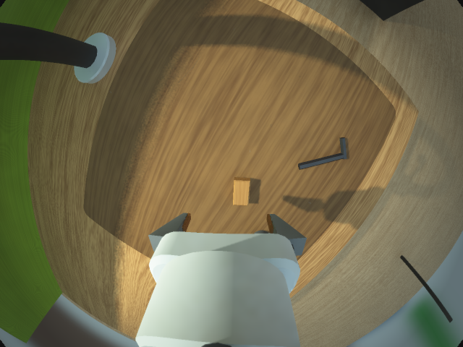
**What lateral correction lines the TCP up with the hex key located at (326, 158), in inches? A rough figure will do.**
right by 5 in

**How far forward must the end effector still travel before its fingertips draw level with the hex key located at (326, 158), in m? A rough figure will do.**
around 0.09 m

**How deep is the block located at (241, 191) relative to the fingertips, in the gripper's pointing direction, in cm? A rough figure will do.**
around 8 cm

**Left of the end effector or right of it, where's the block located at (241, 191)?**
right

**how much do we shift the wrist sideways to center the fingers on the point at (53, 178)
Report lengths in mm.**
left by 423 mm

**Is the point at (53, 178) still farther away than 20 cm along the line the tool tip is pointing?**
no

